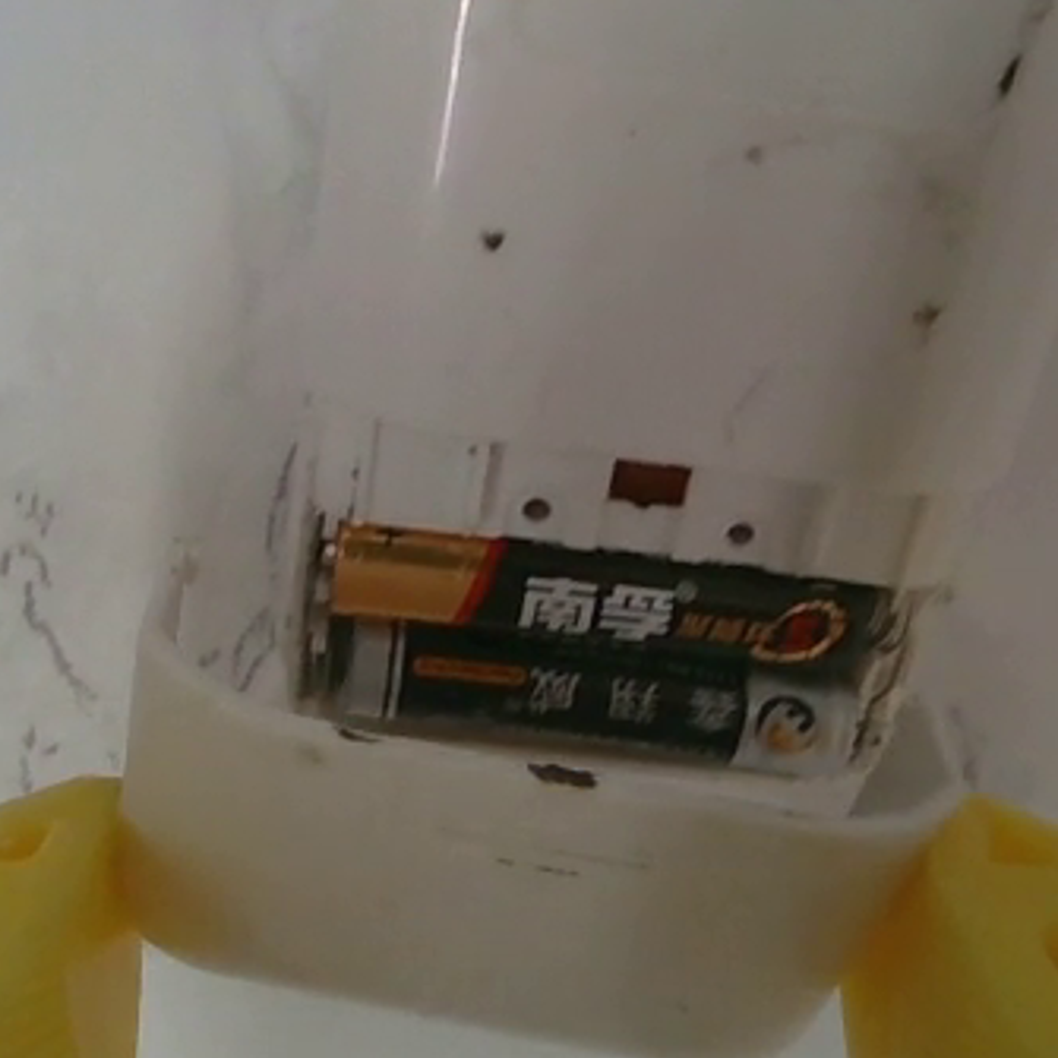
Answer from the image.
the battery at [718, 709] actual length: 42 mm
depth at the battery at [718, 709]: 101 mm
